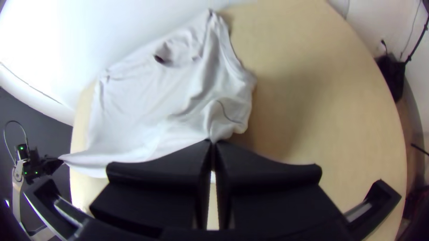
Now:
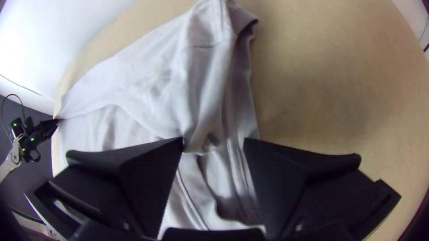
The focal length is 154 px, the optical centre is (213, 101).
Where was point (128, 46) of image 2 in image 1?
[164, 69]
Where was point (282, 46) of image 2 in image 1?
[256, 73]
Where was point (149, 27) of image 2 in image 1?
[179, 58]
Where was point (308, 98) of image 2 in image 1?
[266, 98]
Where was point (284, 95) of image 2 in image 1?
[255, 97]
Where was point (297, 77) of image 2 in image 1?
[261, 88]
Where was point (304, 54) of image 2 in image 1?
[266, 77]
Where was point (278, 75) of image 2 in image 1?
[252, 88]
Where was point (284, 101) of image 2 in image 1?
[254, 100]
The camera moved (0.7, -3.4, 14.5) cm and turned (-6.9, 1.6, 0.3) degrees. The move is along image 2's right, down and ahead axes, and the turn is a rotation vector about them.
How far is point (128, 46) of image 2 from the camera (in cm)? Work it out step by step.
Same point in image 1: (164, 69)
Lens distortion: too large to triangulate
Estimated depth: about 23.0 cm
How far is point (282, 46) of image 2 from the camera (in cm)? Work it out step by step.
Same point in image 1: (256, 73)
Lens distortion: too large to triangulate
Estimated depth: about 12.8 cm
